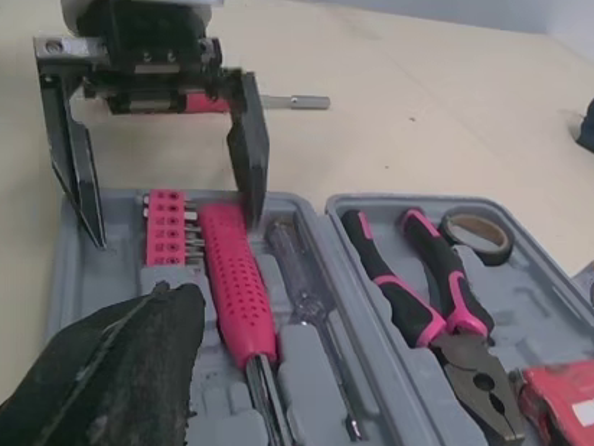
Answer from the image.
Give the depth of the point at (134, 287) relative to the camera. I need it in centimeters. Around 25.5 centimeters
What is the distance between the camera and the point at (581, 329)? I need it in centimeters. Around 27.5 centimeters
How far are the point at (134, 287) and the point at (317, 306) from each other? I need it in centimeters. Around 8.0 centimeters
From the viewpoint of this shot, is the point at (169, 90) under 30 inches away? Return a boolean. True
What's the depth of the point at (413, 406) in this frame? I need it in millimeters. Around 212 millimeters
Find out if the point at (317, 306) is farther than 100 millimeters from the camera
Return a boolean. True
